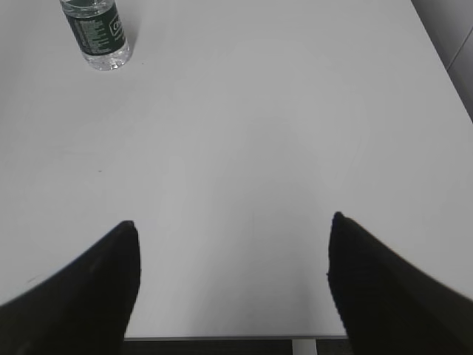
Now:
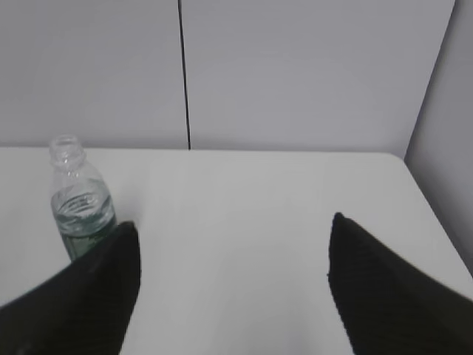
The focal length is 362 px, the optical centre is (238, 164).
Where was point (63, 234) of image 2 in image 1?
[70, 17]
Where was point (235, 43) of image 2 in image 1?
out of view
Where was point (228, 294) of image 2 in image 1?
[224, 80]
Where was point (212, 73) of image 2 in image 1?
out of view
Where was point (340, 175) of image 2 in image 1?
out of view
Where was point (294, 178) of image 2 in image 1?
out of view
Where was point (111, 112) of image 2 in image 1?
out of view
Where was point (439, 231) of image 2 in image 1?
[418, 31]
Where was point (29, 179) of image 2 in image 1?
out of view
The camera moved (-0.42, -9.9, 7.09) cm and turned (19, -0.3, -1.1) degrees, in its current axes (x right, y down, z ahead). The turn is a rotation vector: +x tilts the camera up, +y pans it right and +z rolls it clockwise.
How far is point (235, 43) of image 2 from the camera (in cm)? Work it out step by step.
Same point in image 1: out of view, so can't triangulate
Depth ≈ 56.1 cm
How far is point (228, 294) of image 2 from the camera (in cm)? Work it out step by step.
Same point in image 1: (224, 80)
Lens distortion: small
Corrected for the turn = (224, 80) rotated by (-19, 0.3, 1.1) degrees = (227, 201)
Parallax in y = 201 − 294 = -93 px
Pixels from centre = 201 − 164 = 37 px
Depth = (focal length × move down − pixels from centre × move ahead) ÷ parallax = (362 × (-9.9) − 37 × 7.09) ÷ (-93) = (-3583.8 − 262.33) ÷ (-93) = -3846.13 ÷ (-93) = 41.4 cm
